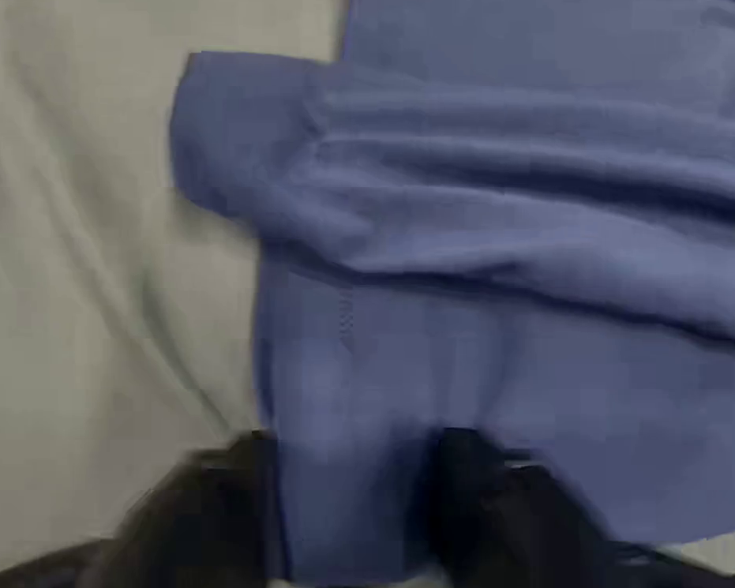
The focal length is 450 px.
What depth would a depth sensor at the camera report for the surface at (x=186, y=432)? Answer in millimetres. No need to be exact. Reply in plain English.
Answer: 104 millimeters, roughly.
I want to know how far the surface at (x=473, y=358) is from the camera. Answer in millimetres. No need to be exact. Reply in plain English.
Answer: About 141 millimeters from the camera.
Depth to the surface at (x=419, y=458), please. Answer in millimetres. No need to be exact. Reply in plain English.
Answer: Depth: 130 millimeters.
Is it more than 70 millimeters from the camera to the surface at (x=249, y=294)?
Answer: yes
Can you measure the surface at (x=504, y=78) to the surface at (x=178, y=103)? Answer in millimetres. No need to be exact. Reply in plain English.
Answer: About 108 millimeters, straight-line.
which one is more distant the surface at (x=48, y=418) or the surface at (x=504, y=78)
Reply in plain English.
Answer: I think the surface at (x=504, y=78).
